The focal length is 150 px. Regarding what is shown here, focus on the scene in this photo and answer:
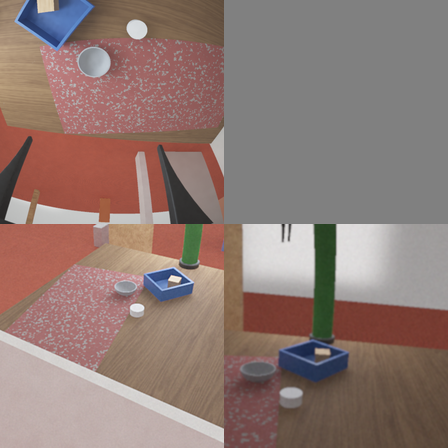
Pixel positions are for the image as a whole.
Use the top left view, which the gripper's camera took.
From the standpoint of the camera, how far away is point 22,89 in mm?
452

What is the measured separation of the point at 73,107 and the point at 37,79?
0.510 feet

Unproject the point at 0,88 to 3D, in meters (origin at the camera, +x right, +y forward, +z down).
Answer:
(-0.399, 0.443, -0.087)

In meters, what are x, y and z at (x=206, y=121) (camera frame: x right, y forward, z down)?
(0.397, 0.561, 0.040)

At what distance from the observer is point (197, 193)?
1315 mm

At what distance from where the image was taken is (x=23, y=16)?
11.36 inches

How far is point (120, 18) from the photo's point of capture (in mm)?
332

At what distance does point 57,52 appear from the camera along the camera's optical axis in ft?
1.256

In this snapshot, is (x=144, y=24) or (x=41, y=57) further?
(x=41, y=57)

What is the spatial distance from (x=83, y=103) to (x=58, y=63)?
0.154m

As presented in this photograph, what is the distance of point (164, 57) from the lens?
398 millimetres

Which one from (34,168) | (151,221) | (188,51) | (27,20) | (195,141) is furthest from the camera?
(34,168)

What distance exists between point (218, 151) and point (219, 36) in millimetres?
515

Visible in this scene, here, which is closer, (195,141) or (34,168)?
(195,141)

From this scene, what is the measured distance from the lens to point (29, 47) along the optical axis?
0.365 metres

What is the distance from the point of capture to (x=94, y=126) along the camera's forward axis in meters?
0.562

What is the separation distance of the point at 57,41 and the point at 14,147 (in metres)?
1.896
